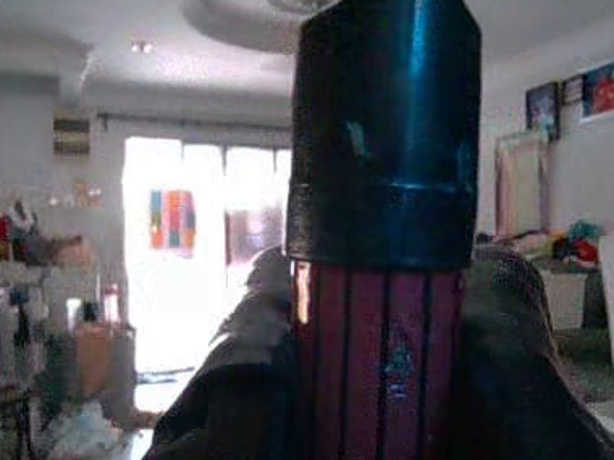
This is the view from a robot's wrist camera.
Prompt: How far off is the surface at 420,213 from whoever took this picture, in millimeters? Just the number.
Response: 67

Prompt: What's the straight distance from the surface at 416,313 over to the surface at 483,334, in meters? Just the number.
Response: 0.011

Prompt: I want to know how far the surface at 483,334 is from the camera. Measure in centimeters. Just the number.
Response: 7.5

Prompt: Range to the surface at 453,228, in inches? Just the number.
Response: 2.7

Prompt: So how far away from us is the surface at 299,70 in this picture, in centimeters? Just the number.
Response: 7.5

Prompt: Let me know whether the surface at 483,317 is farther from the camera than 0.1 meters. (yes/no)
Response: no

